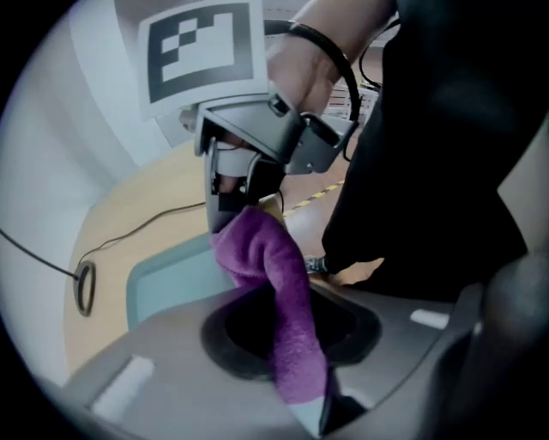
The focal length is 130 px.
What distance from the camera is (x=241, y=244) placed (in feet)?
0.367

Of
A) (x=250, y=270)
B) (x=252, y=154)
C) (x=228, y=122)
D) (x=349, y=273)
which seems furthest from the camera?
(x=349, y=273)

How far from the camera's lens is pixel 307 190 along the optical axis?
3.979 feet

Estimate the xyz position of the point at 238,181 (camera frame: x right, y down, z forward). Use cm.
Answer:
(-2.9, -2.7, 9.2)

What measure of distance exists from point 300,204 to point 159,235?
3.524 ft

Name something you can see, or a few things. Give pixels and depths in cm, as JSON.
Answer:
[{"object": "purple cloth", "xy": [274, 284], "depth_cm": 9.3}]

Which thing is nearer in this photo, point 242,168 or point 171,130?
point 242,168

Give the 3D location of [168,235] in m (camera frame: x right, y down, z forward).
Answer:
(-0.165, 0.025, 0.159)

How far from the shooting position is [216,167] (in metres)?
0.077

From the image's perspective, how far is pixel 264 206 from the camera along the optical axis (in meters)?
0.165

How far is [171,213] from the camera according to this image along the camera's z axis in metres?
0.180

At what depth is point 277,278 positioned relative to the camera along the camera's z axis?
0.308ft

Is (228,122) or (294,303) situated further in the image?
(294,303)

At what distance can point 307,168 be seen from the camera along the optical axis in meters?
0.106

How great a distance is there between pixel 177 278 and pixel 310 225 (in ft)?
3.313

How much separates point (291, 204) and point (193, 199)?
988mm

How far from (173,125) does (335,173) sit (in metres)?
1.704

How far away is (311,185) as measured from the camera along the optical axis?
1.247 metres
